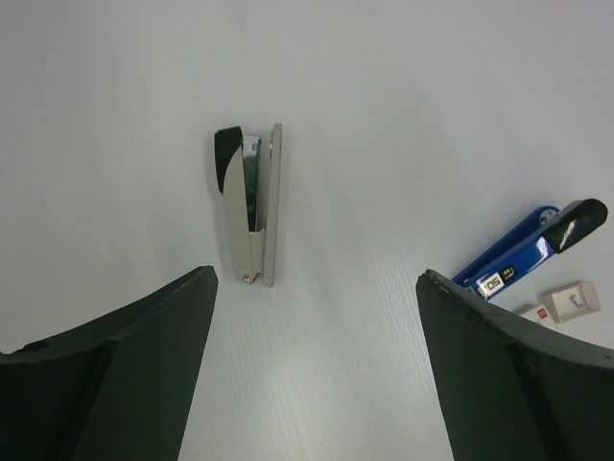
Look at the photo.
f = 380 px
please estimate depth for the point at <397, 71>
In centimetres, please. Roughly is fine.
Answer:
41 centimetres
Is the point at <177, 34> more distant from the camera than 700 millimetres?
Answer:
no
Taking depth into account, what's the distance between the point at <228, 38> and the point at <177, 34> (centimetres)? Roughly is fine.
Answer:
5 centimetres
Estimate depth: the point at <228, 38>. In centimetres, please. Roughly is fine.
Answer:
39 centimetres
